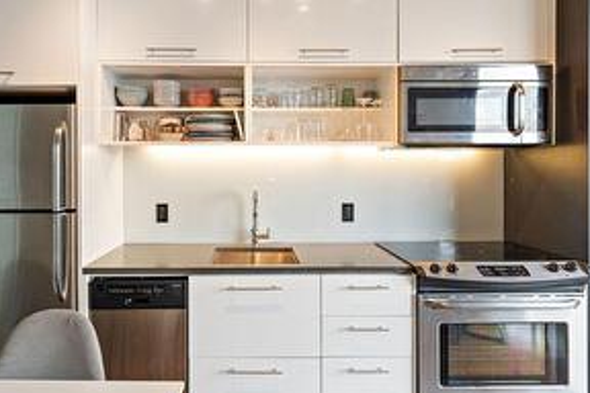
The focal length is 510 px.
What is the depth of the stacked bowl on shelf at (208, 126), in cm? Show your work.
Edges: (184, 126), (238, 126)
Actual size ≈ 29.1 cm
Size in pixels = 238 − 184 = 54 px
Distance from the camera = focal length × actual size ÷ size in pixels = 510 × 29.1 ÷ 54 = 274.8 cm
